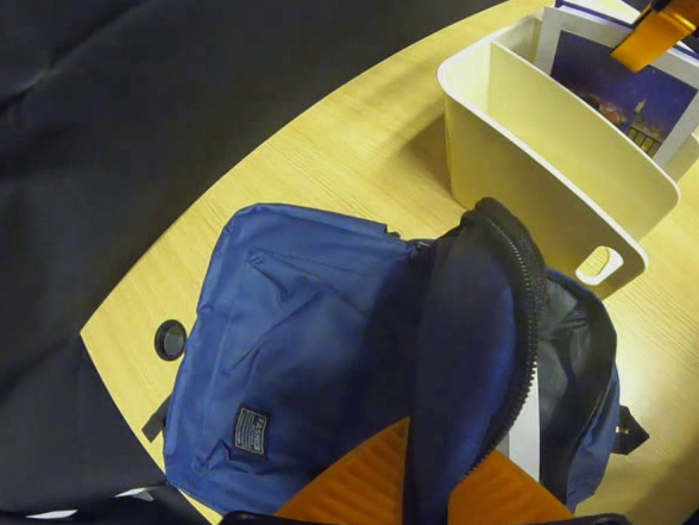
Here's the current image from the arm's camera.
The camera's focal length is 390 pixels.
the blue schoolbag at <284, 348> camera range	296 mm
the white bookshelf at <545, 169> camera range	239 mm
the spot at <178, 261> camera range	479 mm
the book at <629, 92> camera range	219 mm
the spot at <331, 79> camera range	488 mm
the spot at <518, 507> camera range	72 mm
